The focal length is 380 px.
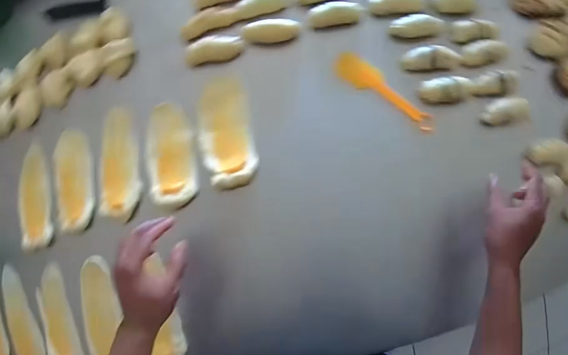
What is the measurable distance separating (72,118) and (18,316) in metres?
0.409

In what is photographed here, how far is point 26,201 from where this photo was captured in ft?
2.022

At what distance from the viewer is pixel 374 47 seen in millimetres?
619

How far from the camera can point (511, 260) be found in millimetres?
406

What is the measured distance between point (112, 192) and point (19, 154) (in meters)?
0.261

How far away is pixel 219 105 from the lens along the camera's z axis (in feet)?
2.040

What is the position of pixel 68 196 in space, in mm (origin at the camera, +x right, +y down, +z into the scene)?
(-385, 38, 609)

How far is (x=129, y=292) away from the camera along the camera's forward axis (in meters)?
0.408

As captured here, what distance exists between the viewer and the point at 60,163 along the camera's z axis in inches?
24.79

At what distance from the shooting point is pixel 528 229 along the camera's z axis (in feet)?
1.341

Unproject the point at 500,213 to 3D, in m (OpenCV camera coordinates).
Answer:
(0.269, 0.047, 0.422)

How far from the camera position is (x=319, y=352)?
0.584 meters

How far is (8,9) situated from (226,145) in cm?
68.7

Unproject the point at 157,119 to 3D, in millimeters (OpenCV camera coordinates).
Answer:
(-215, -99, 627)

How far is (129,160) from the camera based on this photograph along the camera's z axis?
610 mm
